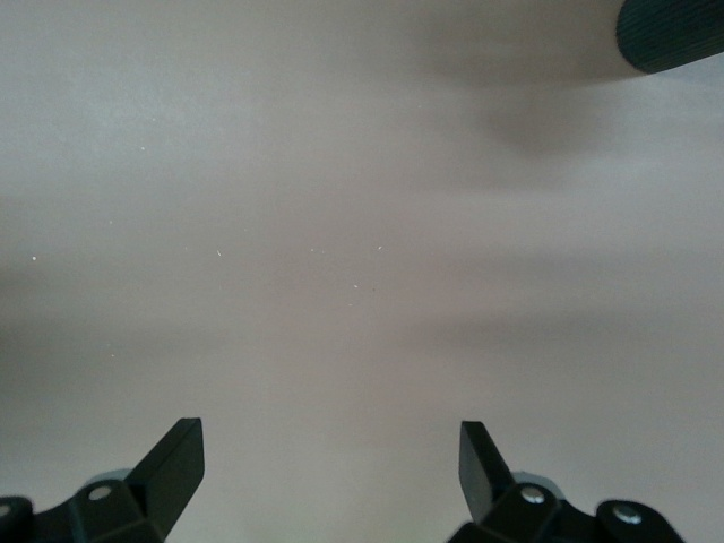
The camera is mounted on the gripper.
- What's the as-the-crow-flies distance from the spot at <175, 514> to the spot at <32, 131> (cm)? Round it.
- Just about 53cm.
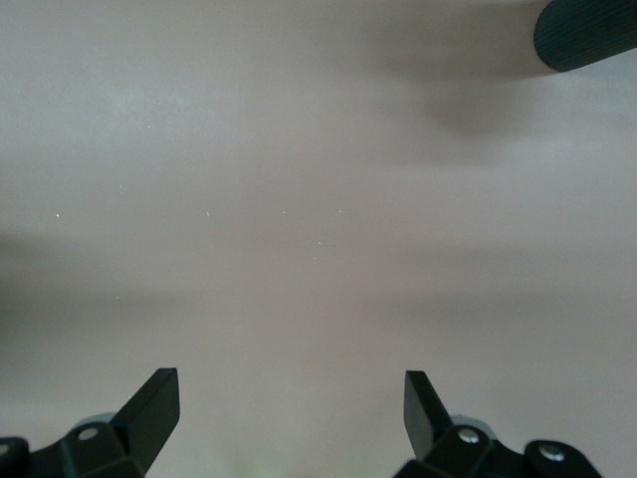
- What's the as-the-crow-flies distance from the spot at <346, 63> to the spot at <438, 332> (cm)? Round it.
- Just about 42cm.
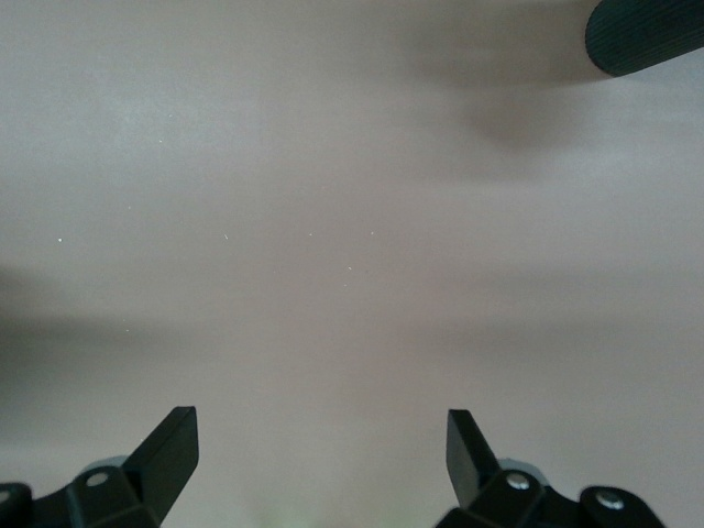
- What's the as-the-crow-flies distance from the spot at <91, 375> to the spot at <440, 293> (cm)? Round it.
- Just about 50cm.
